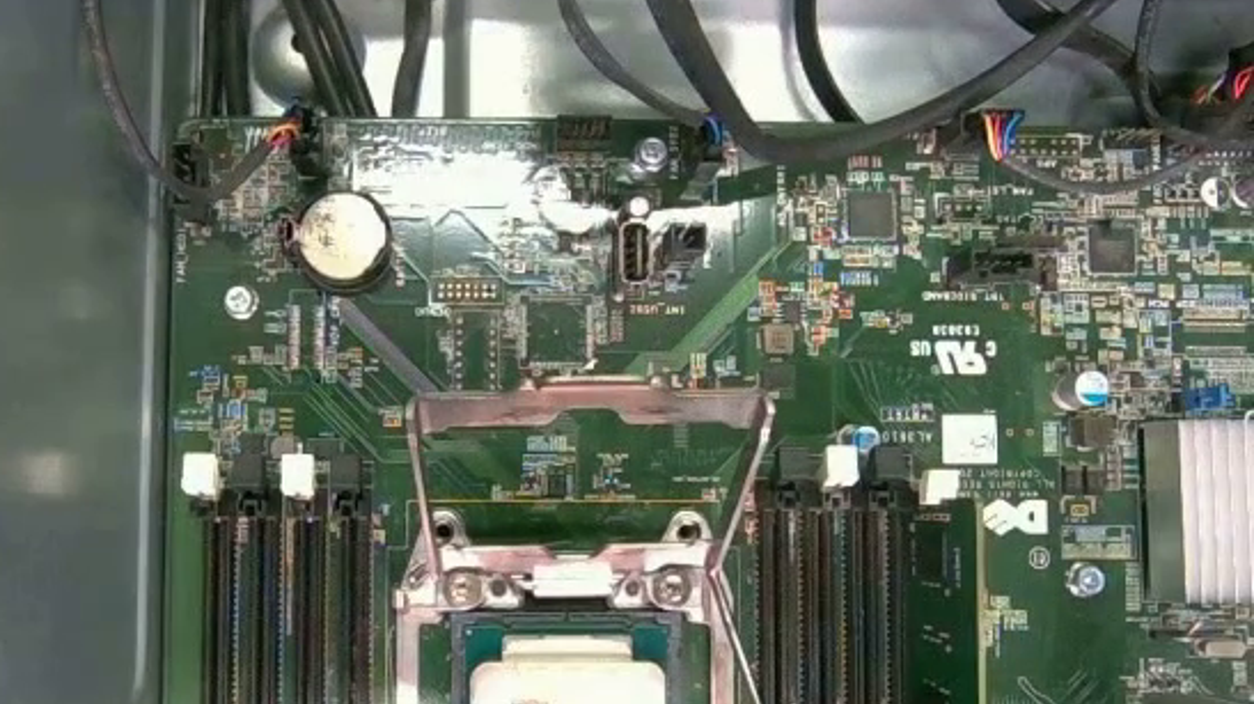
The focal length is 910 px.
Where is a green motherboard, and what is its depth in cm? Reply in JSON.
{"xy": [883, 390], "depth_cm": 21.3}
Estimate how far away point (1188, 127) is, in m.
0.21
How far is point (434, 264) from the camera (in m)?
0.21
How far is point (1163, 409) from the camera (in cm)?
21.5
